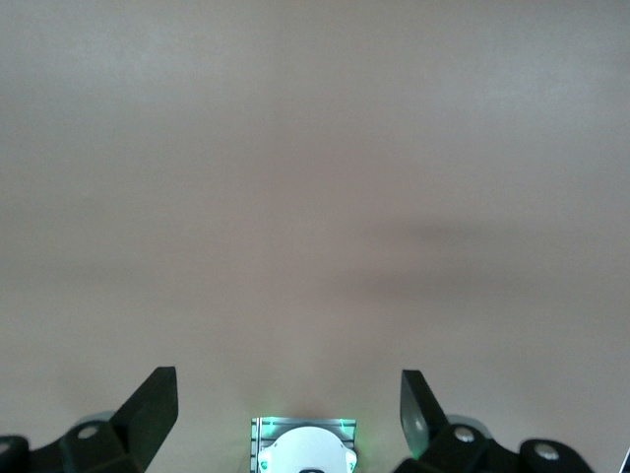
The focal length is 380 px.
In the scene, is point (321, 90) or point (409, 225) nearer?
point (321, 90)

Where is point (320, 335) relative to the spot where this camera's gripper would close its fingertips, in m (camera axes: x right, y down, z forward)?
(0.016, 0.108, 0.491)

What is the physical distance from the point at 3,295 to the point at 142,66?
0.426m

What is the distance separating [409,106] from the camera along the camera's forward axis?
0.549 m

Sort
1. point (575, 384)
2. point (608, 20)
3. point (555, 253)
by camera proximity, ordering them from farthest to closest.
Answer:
point (575, 384) → point (555, 253) → point (608, 20)

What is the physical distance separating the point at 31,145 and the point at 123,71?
0.173 metres

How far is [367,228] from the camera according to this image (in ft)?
1.971

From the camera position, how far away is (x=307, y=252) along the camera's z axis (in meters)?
0.607

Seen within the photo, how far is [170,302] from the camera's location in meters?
0.621

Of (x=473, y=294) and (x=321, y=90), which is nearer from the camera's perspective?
(x=321, y=90)

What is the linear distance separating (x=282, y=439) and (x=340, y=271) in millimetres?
347

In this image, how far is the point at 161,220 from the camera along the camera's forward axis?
0.579 m

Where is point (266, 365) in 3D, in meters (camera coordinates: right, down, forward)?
(-0.090, 0.223, 0.667)

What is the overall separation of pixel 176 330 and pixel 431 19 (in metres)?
0.612

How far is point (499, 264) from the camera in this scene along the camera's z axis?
63.2cm

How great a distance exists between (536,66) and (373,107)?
242 mm

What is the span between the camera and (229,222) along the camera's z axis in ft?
1.923

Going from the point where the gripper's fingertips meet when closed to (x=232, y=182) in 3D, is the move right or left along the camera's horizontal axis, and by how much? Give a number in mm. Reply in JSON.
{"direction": "left", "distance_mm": 115}

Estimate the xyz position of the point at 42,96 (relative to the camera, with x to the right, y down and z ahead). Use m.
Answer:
(-0.378, -0.195, 0.518)

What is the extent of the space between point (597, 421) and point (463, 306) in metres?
0.399

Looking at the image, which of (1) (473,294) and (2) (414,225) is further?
(1) (473,294)

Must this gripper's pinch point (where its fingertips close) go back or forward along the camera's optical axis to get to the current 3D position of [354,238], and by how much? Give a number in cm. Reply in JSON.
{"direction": "forward", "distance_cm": 44.1}

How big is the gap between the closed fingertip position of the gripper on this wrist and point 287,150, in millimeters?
439

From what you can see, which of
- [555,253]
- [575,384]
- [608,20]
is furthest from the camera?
[575,384]

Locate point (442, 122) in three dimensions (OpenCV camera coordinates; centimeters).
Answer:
(18.4, -16.9, 55.8)

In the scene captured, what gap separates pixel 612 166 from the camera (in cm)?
59.2

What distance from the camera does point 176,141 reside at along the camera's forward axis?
0.546 m
